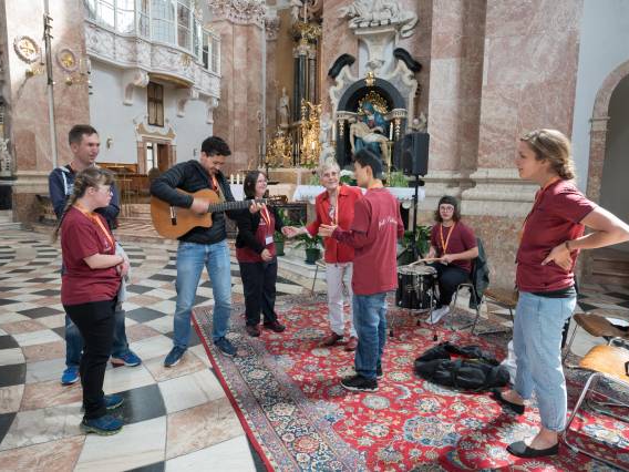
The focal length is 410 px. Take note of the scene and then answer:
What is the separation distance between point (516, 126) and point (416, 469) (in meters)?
5.49

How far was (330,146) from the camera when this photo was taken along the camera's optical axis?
37.2ft

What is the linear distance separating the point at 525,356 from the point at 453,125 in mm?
5840

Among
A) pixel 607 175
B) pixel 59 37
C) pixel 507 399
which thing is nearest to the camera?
pixel 507 399

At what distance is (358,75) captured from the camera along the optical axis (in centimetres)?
1100

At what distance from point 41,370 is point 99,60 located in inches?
567

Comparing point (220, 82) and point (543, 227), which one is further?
point (220, 82)

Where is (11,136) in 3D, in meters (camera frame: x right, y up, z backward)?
(-8.18, 2.68, -11.05)

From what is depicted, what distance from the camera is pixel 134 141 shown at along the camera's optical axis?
1641 cm

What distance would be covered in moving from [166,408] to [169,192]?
4.87 ft

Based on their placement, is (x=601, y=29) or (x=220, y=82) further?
(x=220, y=82)

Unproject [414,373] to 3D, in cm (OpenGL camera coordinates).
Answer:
(80, -110, -323)

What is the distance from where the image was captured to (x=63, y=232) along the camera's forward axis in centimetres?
226

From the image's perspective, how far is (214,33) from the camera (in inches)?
688

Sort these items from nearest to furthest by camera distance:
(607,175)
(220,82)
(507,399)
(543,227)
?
(543,227)
(507,399)
(607,175)
(220,82)

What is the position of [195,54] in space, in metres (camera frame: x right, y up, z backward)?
(-4.98, 7.57, -17.01)

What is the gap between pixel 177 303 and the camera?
3.22m

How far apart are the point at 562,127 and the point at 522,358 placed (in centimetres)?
473

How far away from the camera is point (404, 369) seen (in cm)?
330

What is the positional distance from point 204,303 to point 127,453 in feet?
9.19

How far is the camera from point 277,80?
60.8ft

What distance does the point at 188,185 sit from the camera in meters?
3.21

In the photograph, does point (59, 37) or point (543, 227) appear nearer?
point (543, 227)
